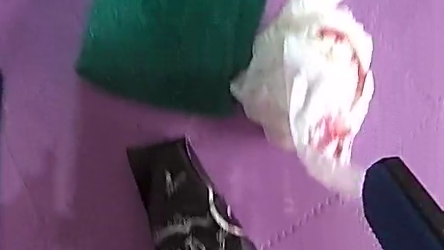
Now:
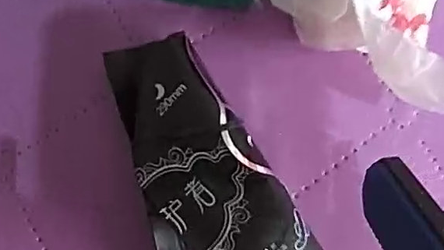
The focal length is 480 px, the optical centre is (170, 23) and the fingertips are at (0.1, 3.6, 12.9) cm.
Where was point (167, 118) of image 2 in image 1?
[173, 197]
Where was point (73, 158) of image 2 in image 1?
[103, 222]
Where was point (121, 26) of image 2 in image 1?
[140, 127]
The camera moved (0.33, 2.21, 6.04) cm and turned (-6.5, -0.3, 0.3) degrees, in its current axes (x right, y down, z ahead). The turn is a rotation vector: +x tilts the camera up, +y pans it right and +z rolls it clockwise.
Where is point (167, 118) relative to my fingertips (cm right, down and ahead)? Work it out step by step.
In image 1: (173, 197)
Lens distortion: too large to triangulate
Estimated depth ~ 12.7 cm
Right of the camera = (x - centre x) * depth / focal length = (167 - 170) * 12.7 / 480 = -0.1 cm
Down from the camera = (y - centre y) * depth / focal length = (118 - 23) * 12.7 / 480 = 2.5 cm
Offset = (right, down, depth) - fingertips = (-0.1, 2.5, 12.7) - (0.1, 3.6, 12.9) = (-0.2, -1.1, -0.2) cm
Between the fingers? maybe
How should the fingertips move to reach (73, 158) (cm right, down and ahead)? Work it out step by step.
In image 1: (103, 222)
Lens distortion: significant, but it mostly cancels in the depth
With the camera's turn undone = (103, 222) rotated by (6.5, 0.3, -0.3) degrees = (109, 161)
Disparity in x = 109 - 73 = 36 px
Pixels from centre = 109 - 170 = -61 px
Depth = (focal length * move right - pixels from centre * move ahead) / disparity = (480 * 0.33 - (-61) * 6.04) / 36 = (158.4 - (-368.44)) / 36 = 526.84 / 36 = 14.6 cm
Right of the camera ~ -3.1 cm
Down from the camera ~ 4.3 cm
Offset = (right, down, depth) - fingertips = (-3.1, 4.3, 14.6) - (0.1, 3.6, 12.9) = (-3.2, 0.7, 1.7) cm
Between the fingers? maybe
